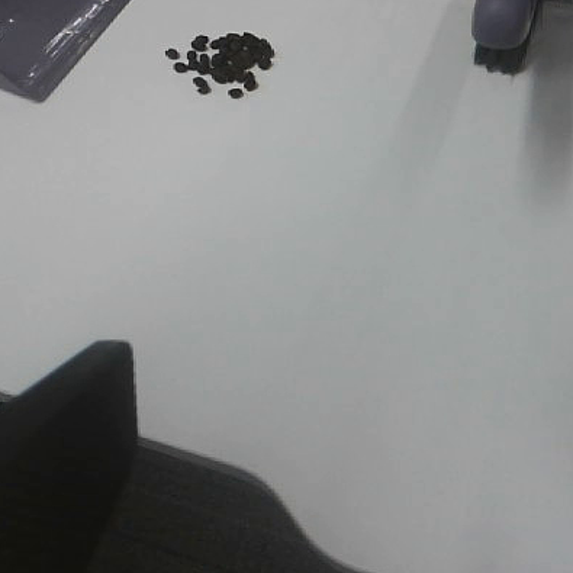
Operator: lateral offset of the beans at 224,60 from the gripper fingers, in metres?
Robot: 0.094 metres to the left
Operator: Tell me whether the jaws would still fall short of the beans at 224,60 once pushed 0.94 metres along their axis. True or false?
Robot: False
